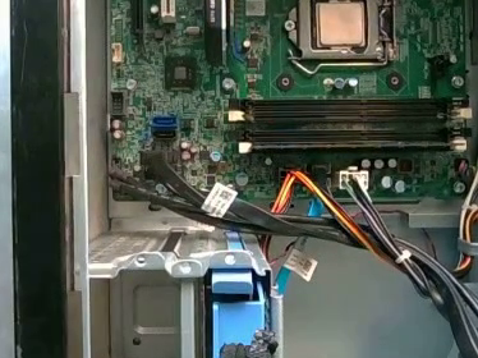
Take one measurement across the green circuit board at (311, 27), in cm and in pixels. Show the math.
True size ≈ 24.3 cm
Edges: (110, 27), (464, 27)
Size in pixels = 464 - 110 = 354 px
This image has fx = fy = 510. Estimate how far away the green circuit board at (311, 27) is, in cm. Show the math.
Depth = focal length * true size / size in pixels = 510 * 24.3 / 354 = 35.0 cm
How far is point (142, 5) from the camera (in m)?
0.338
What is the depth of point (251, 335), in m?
0.203
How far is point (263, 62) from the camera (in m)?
0.344
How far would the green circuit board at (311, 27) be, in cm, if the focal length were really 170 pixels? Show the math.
Depth = focal length * true size / size in pixels = 170 * 24.3 / 354 = 11.7 cm
